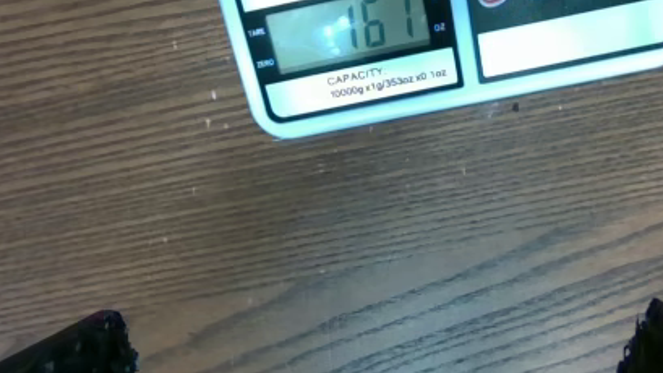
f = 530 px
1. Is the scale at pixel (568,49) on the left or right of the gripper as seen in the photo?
right
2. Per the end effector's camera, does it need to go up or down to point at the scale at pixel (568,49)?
up
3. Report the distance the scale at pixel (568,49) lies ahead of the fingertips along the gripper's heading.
~104 mm
